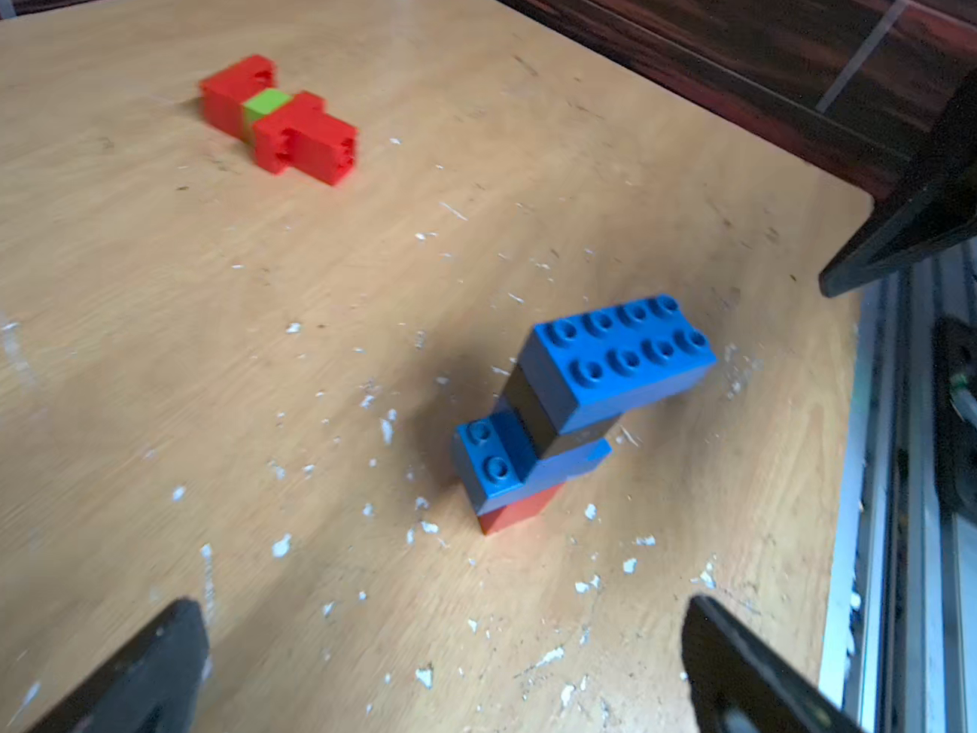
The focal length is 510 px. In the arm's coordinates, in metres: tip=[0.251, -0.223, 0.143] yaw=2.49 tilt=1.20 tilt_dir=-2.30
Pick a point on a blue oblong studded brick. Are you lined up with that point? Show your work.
Blue oblong studded brick: pixel (603, 361)
Going straight down, the gripper lands at: (367, 716)
Gap right in the image ≈ 0.066 m
Gap up in the image ≈ 0.084 m
Image right, in the arm's axes = (cos(yaw), sin(yaw)) = (cos(2.49), sin(2.49)) = (-0.795, 0.606)
Image up, in the arm's axes = (-sin(yaw), cos(yaw)) = (-0.606, -0.795)
Move = gap right × image right + gap up × image up = 0.066 × (-0.795, 0.606) + 0.084 × (-0.606, -0.795) = (-0.103, -0.027) m
Target = tip + move = (0.251, -0.223) + (-0.103, -0.027) = (0.148, -0.250) m
Distance to move = √((-0.103)² + (-0.027)²) = 0.106 m
Lined up (within 0.02 m)? 0.106 ≥ 0.02, so no
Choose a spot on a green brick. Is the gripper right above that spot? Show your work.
Green brick: pixel (272, 98)
Going straight down, the gripper lands at: (367, 716)
Gap right in the image ≈ -0.099 m
Gap up in the image ≈ 0.338 m
Image right, in the arm's axes = (cos(yaw), sin(yaw)) = (cos(2.49), sin(2.49)) = (-0.795, 0.606)
Image up, in the arm's axes = (-sin(yaw), cos(yaw)) = (-0.606, -0.795)
Move = gap right × image right + gap up × image up = -0.099 × (-0.795, 0.606) + 0.338 × (-0.606, -0.795) = (-0.126, -0.329) m
Target = tip + move = (0.251, -0.223) + (-0.126, -0.329) = (0.125, -0.552) m
Distance to move = √((-0.126)² + (-0.329)²) = 0.352 m
Lined up (within 0.02 m)? 0.352 ≥ 0.02, so no
